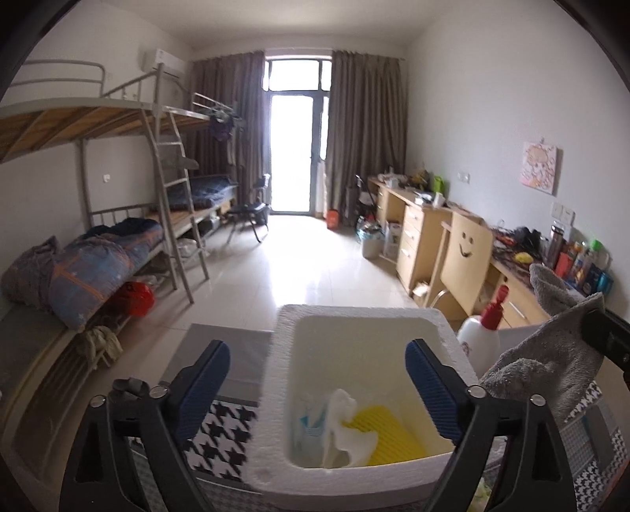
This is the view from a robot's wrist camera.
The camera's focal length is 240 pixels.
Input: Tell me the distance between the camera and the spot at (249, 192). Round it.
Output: Roughly 9 ft.
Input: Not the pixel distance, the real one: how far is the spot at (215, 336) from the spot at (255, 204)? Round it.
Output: Roughly 8 ft.
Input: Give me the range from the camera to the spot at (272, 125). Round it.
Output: I'd estimate 9 ft.
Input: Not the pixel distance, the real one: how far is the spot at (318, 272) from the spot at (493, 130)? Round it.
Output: Around 6 ft, point to point.
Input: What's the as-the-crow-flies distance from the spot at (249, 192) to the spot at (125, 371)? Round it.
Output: ~7 ft
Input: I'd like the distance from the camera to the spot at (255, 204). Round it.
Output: 9 ft from the camera.
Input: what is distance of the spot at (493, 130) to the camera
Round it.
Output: 4 ft from the camera.
